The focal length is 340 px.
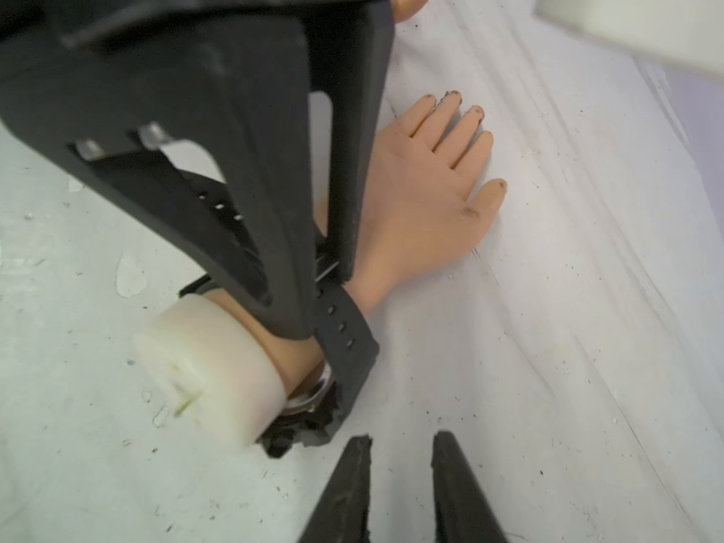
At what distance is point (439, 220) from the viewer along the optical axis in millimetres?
180

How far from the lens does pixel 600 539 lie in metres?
0.214

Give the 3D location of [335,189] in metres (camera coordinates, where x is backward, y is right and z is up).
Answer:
(-0.104, -0.007, 0.023)

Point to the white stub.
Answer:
(212, 366)

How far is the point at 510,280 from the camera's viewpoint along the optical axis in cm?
24.0

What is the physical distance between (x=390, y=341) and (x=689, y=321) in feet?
1.075

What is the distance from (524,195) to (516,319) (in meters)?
0.099

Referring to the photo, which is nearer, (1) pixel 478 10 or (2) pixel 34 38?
(2) pixel 34 38

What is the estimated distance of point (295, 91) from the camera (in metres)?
0.062

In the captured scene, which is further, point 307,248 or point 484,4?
point 484,4

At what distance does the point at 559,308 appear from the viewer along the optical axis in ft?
0.822

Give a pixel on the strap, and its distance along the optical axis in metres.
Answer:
[345, 328], 0.119 metres

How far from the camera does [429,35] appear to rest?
0.902 ft

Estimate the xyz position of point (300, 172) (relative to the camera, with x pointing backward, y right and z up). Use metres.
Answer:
(-0.071, -0.012, 0.019)

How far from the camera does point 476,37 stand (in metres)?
0.298

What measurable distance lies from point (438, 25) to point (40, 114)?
0.988 ft

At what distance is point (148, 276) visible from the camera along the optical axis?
16.7 cm

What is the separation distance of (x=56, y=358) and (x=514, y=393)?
0.762 ft

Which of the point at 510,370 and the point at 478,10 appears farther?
the point at 478,10
